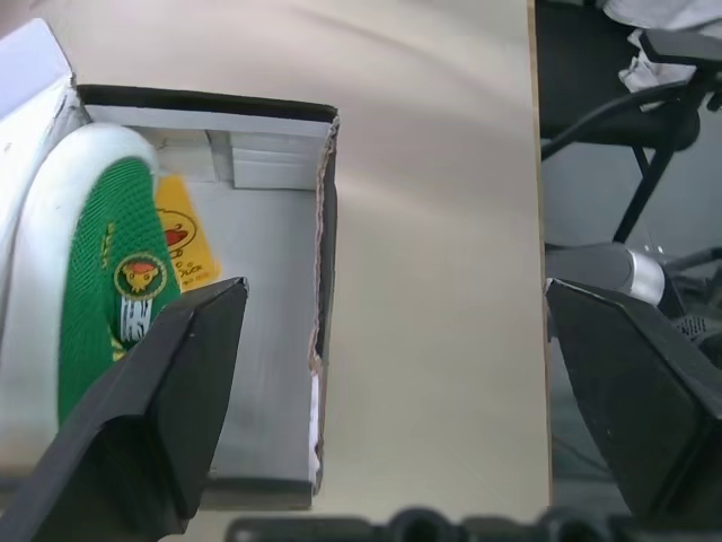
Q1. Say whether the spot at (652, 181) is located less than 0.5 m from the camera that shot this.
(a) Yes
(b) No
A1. b

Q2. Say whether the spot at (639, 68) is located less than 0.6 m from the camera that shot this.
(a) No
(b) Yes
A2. a

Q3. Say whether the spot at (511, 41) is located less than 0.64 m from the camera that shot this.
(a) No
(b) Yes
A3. b

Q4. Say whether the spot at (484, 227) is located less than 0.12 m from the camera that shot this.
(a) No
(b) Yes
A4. a

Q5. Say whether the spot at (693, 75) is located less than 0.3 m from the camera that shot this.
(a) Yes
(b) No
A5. b

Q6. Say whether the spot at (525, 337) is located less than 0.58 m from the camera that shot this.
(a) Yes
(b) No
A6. a

